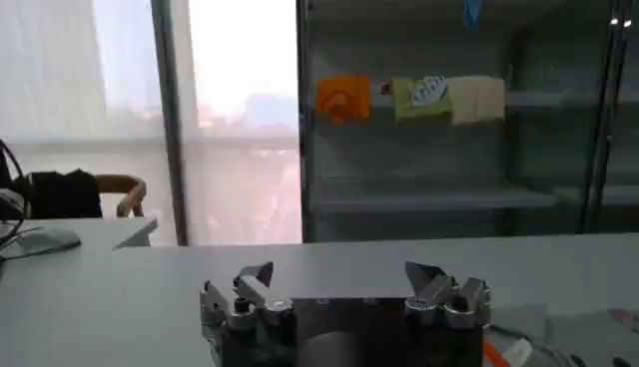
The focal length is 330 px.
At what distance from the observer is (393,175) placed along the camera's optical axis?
1.540 m

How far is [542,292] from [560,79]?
1064mm

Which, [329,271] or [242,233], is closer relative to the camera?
[329,271]

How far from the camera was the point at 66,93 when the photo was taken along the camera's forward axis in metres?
1.675

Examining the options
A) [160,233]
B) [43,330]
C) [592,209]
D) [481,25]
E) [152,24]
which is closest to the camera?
[43,330]

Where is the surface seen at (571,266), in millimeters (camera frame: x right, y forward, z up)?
(398, 518, -126)

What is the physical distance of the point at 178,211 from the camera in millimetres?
1778

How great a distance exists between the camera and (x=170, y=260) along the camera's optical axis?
565 millimetres

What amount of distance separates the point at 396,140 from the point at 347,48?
1.520 ft

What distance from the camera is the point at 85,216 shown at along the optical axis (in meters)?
1.511

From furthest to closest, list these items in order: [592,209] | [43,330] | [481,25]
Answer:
[481,25] > [592,209] > [43,330]

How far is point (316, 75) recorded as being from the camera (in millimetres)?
1477

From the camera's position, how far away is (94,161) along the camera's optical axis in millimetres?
1747

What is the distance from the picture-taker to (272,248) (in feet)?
1.994

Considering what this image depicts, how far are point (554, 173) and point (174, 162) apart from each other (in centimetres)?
172.1

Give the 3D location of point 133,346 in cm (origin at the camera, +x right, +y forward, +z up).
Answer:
(-20.4, 35.6, -17.3)

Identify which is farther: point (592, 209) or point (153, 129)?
point (153, 129)

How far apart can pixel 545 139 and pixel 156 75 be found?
1.796 m

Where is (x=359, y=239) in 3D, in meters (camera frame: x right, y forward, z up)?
(0.185, 1.553, -0.246)

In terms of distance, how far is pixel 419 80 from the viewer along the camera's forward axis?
3.633 feet

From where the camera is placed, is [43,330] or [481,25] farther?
[481,25]

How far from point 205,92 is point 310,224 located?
85.8 centimetres

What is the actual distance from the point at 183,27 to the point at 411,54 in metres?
1.112
